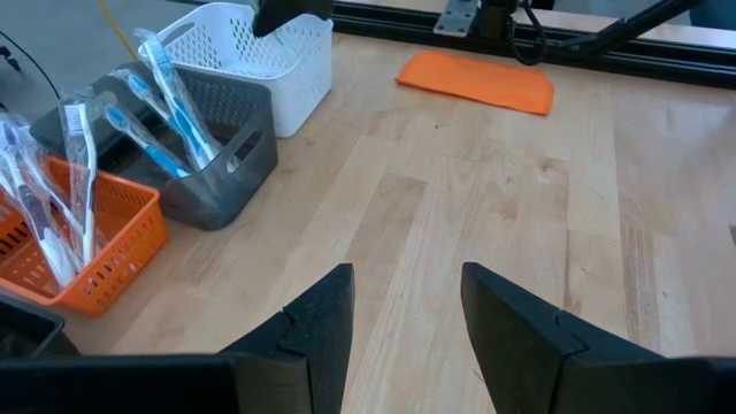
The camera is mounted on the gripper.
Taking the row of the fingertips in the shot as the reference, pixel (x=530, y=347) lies below it.
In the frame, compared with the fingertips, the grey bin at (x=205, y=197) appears higher.
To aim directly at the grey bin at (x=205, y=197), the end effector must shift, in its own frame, down.
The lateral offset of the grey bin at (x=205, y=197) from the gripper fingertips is 15.6 cm to the left.
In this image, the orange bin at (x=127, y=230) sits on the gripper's left.
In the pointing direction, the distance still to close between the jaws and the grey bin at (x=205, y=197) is 21.2 cm.
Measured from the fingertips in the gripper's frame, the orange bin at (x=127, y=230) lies 20.7 cm to the left, 6.1 cm down and 17.6 cm forward.
